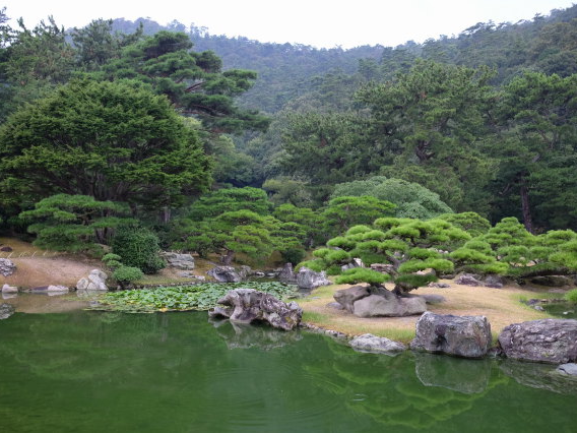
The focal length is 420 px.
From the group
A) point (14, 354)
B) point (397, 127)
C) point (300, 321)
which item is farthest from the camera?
point (397, 127)

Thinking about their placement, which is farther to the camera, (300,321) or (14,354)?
(300,321)

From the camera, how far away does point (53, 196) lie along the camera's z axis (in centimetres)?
1573

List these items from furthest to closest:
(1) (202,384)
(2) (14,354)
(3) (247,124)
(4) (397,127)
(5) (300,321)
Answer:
(4) (397,127) > (3) (247,124) > (5) (300,321) > (2) (14,354) > (1) (202,384)

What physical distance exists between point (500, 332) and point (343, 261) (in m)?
3.90

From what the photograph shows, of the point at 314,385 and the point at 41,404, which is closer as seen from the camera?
the point at 41,404

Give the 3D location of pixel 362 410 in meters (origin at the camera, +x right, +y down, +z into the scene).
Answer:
(0.93, 2.43, 5.33)

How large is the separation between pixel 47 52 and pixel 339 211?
21.5 meters

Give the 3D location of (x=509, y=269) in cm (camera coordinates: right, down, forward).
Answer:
(768, 185, 1473)

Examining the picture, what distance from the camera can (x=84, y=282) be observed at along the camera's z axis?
15.1 m

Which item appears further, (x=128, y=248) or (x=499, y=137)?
(x=499, y=137)

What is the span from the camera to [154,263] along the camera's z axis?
55.7 ft

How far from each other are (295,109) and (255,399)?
4991 centimetres

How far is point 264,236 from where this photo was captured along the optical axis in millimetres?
19594

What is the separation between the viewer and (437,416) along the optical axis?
5254 millimetres

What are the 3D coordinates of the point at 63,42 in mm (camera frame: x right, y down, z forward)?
(-16558, -12823, 31204)

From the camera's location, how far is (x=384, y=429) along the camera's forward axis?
4.84 m

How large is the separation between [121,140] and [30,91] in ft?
25.2

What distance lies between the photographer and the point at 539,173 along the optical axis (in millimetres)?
26640

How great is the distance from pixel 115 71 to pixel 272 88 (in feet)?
147

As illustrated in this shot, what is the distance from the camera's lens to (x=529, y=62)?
45.6 meters

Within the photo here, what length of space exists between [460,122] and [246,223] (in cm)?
1858

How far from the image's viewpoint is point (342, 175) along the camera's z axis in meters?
29.9
